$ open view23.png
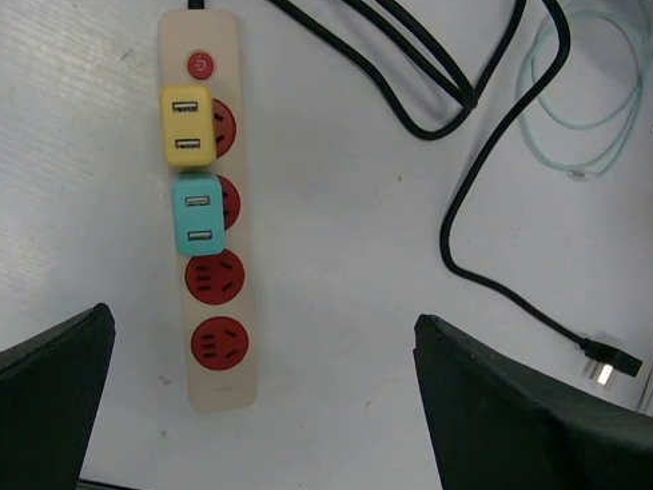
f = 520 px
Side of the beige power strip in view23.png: left.
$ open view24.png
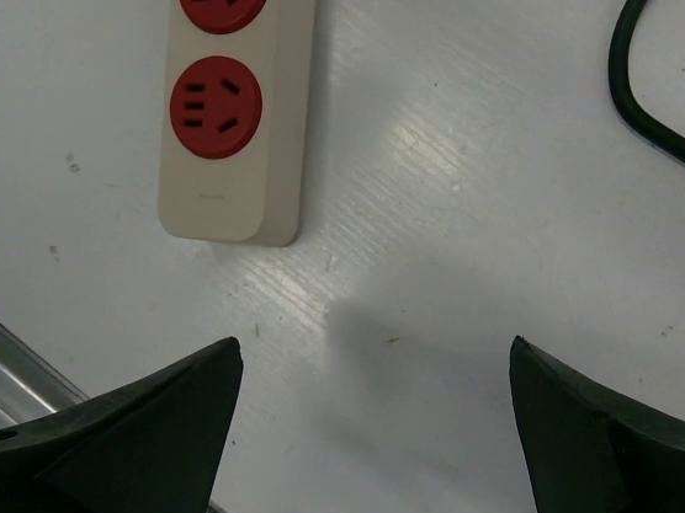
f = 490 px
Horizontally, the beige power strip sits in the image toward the left.
